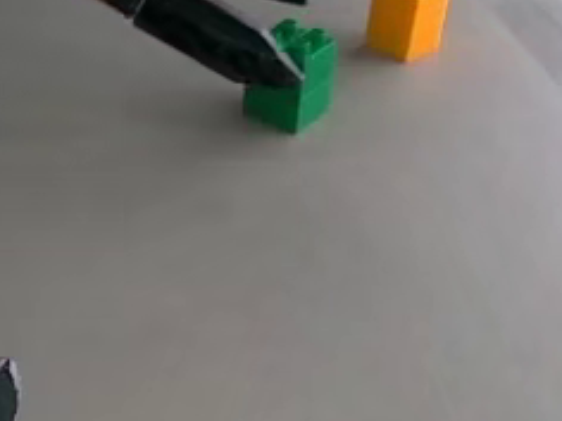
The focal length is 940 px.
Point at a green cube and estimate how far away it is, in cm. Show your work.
Pixel: (289, 108)
Opposite edges: (274, 125), (318, 30)
Size in pixels = √((318 - 274)² + (125 - 30)²) = 105 px
Real size ≈ 4.7 cm
Depth = focal length · real size / size in pixels = 940 · 4.7 / 105 = 42.1 cm
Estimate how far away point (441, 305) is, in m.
0.341
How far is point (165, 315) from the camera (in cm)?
32.0
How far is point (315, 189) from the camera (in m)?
0.394
